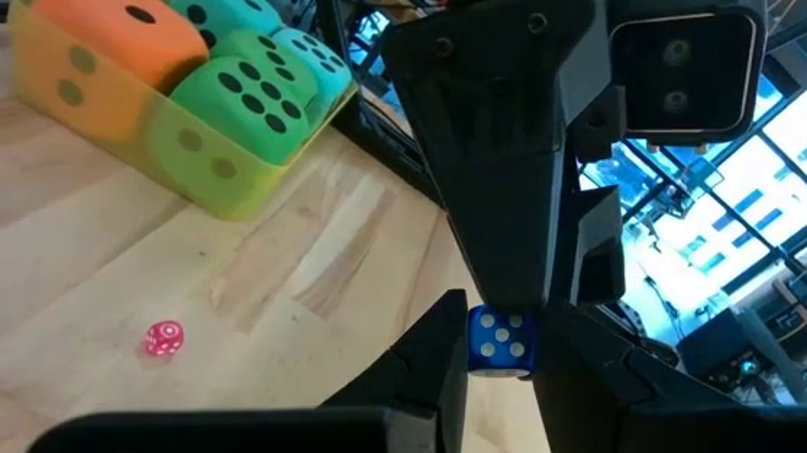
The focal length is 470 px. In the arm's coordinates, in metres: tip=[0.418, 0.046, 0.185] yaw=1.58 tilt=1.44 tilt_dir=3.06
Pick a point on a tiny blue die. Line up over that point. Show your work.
Tiny blue die: pixel (499, 343)
Going straight down, the gripper lands at: (506, 315)
Gap right in the picture ≈ -0.003 m
Gap up in the picture ≈ -0.012 m
Picture right, in the arm's axes = (cos(yaw), sin(yaw)) = (cos(1.58), sin(1.58)) = (-0.009, 1.000)
Picture up, in the arm's axes = (-sin(yaw), cos(yaw)) = (-1.000, -0.009)
Move = gap right · picture right + gap up · picture up = -0.003 · (-0.009, 1.000) + (-0.012) · (-1.000, -0.009) = (0.012, -0.003) m
New position = tip + move = (0.418, 0.046) + (0.012, -0.003) = (0.430, 0.043) m
Length of the move = √(0.012² + (-0.003)²) = 0.012 m
Already lined up (within 0.02 m)? 0.012 < 0.02, so yes
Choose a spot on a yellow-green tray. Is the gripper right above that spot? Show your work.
Yellow-green tray: pixel (218, 165)
Going straight down, the gripper lands at: (506, 315)
Gap right in the picture ≈ -0.115 m
Gap up in the picture ≈ 0.215 m
Picture right, in the arm's axes = (cos(yaw), sin(yaw)) = (cos(1.58), sin(1.58)) = (-0.009, 1.000)
Picture up, in the arm's axes = (-sin(yaw), cos(yaw)) = (-1.000, -0.009)
Move = gap right · picture right + gap up · picture up = -0.115 · (-0.009, 1.000) + 0.215 · (-1.000, -0.009) = (-0.214, -0.117) m
New position = tip + move = (0.418, 0.046) + (-0.214, -0.117) = (0.204, -0.071) m
Length of the move = √((-0.214)² + (-0.117)²) = 0.244 m
Lined up (within 0.02 m)? 0.244 ≥ 0.02, so no
